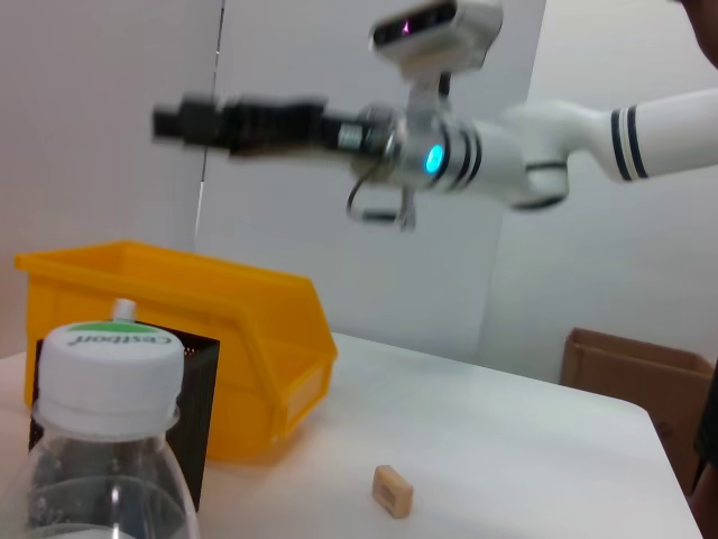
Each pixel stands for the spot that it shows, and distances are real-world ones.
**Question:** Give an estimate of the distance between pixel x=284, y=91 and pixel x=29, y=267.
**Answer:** 0.508 metres.

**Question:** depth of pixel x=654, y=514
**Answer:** 0.537 metres.

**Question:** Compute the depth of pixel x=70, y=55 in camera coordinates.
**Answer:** 0.653 metres.

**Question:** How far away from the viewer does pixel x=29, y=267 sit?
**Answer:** 0.506 metres.

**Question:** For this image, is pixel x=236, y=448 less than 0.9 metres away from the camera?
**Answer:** Yes.

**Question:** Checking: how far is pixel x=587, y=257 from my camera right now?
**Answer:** 2.710 metres.

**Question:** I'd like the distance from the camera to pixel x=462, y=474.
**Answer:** 0.552 metres.

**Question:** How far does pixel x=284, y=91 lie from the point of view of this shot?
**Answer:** 0.928 metres.

